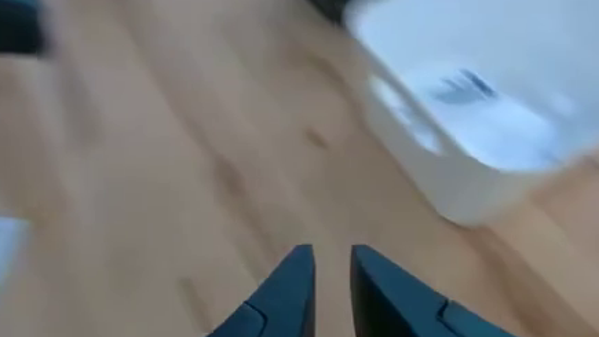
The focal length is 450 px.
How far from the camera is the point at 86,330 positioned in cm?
25.7

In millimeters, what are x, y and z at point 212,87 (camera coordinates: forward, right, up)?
(355, -68, 63)

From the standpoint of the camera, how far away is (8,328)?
0.26 meters

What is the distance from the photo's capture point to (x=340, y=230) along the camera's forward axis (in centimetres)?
28.2

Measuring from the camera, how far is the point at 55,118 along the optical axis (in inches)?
13.69

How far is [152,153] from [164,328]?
0.13 meters

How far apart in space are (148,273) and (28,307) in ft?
0.24

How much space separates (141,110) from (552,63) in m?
0.31

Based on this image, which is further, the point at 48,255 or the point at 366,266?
the point at 48,255

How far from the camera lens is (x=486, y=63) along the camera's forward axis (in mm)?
341

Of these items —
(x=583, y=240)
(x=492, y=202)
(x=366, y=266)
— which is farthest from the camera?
(x=583, y=240)

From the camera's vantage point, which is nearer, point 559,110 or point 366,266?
point 366,266

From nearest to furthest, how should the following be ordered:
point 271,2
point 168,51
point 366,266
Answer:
point 366,266 → point 168,51 → point 271,2

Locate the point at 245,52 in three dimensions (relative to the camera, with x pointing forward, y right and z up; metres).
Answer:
(0.373, -0.044, 0.094)

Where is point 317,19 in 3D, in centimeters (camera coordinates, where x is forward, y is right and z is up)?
(38.9, 1.5, 12.6)

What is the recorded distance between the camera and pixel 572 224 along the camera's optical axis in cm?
27.4

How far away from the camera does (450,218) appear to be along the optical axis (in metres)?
0.27

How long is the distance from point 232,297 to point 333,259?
0.214 feet

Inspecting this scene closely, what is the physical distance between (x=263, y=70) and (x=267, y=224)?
0.14 metres

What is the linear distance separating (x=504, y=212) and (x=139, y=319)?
9.16 inches

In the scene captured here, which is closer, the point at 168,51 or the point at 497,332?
the point at 497,332

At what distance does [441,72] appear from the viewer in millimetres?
337

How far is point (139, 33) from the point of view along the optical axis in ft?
1.30
